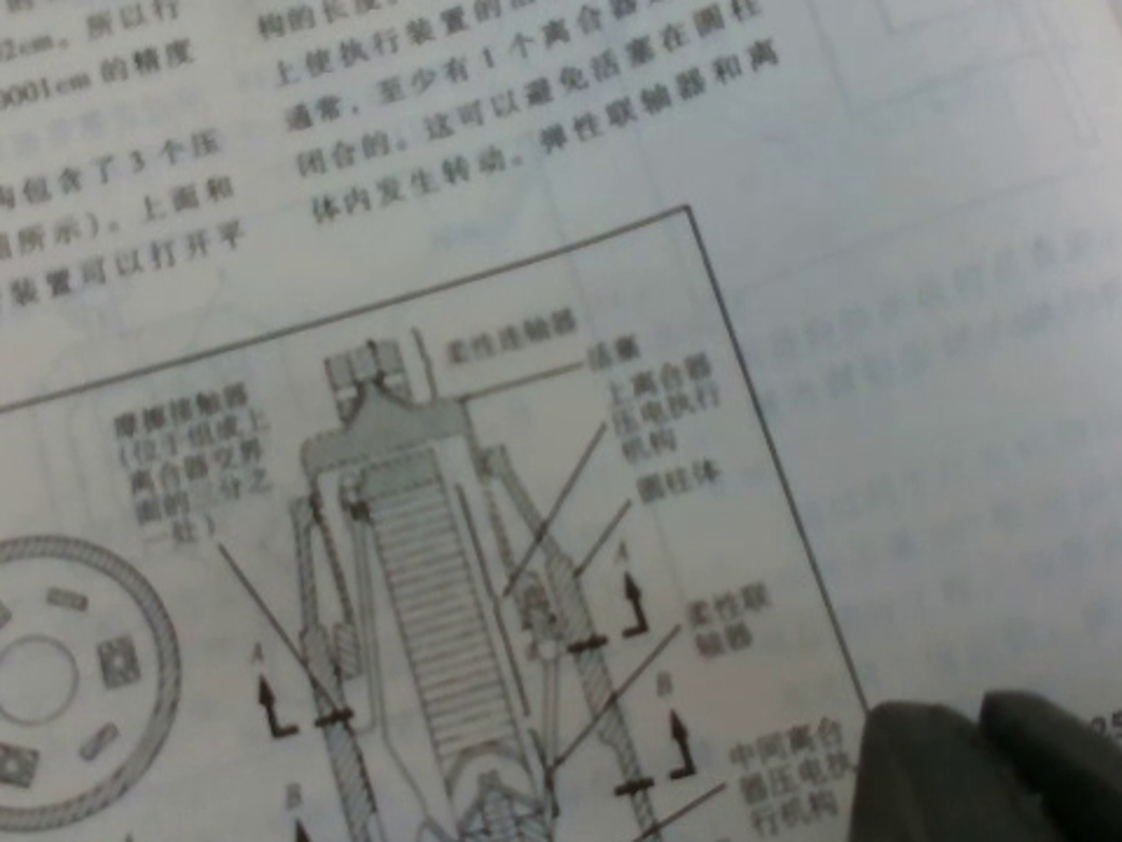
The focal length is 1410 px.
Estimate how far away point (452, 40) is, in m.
0.144
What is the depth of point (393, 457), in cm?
13.5
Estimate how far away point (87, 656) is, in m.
0.132
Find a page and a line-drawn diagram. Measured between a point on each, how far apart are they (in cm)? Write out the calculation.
Page: at (365, 389), depth ≈ 13.6 cm
Line-drawn diagram: at (33, 665), depth ≈ 13.2 cm
Offset in the image plane ≈ 4.0 cm
Depth offset = 13.6 - 13.2 = 0.4 cm
Total distance = sqrt(offset in the image plane^2 + depth offset^2) = sqrt(4.0^2 + 0.4^2) = 4.0 cm
